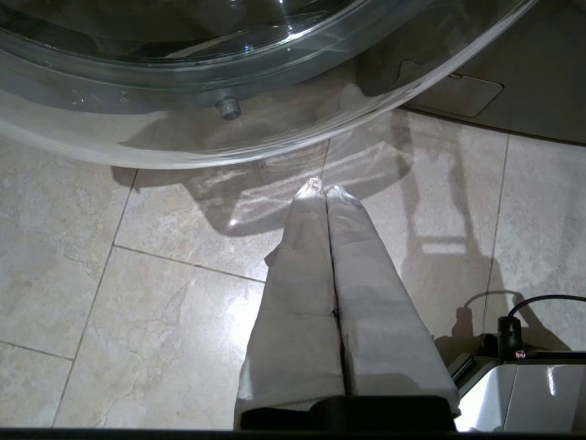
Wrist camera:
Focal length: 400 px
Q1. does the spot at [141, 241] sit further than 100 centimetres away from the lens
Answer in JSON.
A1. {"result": false}

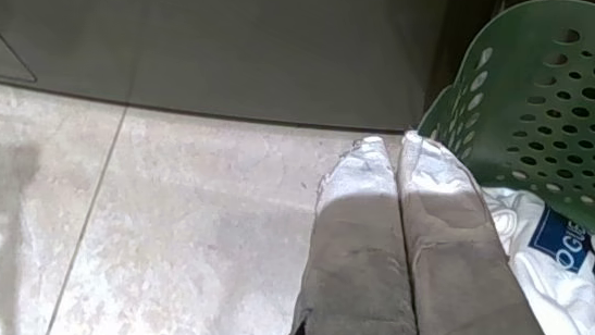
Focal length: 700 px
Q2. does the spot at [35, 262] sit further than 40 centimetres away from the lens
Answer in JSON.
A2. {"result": true}

